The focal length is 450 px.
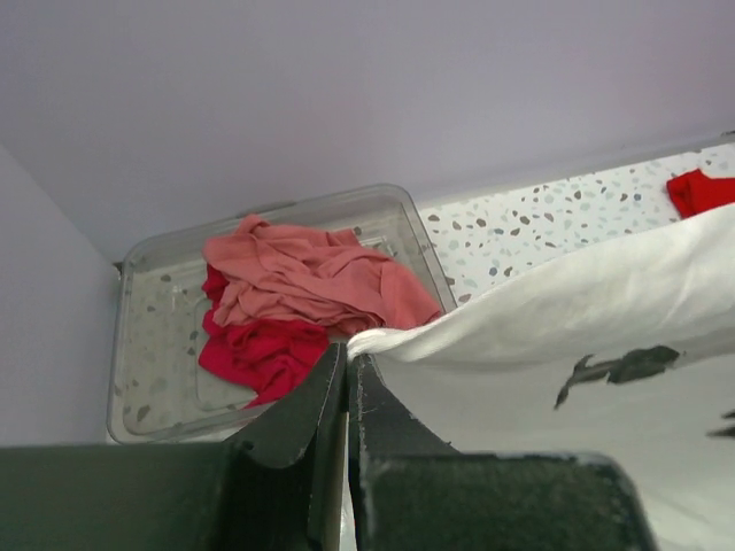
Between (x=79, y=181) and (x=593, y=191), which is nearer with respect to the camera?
(x=79, y=181)

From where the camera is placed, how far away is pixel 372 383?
4.12 inches

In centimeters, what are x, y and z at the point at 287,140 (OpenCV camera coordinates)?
(-12.2, -19.5, 62.7)

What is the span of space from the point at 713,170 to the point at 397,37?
1.986 feet

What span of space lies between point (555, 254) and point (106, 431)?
2.278ft

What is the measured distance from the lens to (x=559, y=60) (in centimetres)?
62.2

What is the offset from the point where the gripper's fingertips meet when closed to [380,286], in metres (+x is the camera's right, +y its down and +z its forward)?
(0.016, -0.015, 0.459)

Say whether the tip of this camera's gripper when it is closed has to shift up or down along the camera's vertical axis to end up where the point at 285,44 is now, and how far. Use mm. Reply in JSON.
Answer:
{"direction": "up", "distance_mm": 301}

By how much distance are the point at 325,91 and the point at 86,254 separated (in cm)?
43.9

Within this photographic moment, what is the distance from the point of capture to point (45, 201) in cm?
60.4

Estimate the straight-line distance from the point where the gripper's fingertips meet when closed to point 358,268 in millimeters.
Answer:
460

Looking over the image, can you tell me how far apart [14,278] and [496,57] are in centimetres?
66.2

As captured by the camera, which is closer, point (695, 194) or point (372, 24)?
point (372, 24)

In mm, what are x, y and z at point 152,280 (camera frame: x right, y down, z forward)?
(-357, 2, 714)

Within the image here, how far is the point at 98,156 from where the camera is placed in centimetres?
58.1

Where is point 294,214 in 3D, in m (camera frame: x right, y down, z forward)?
(-0.120, -0.097, 0.667)

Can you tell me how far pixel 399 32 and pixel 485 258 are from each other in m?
0.339

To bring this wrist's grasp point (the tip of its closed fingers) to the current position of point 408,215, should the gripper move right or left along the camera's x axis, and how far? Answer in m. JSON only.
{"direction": "right", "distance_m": 0.056}

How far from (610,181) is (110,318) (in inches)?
33.81

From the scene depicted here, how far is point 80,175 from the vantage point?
0.597 meters

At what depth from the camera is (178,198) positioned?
2.171ft

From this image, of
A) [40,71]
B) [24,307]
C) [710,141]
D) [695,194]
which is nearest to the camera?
[40,71]

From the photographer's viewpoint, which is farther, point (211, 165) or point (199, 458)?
point (211, 165)

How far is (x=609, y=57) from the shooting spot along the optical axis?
0.637m

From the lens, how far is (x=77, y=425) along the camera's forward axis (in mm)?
567

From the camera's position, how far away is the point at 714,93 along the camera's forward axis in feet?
2.427

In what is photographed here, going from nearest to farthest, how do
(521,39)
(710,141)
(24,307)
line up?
(24,307)
(521,39)
(710,141)
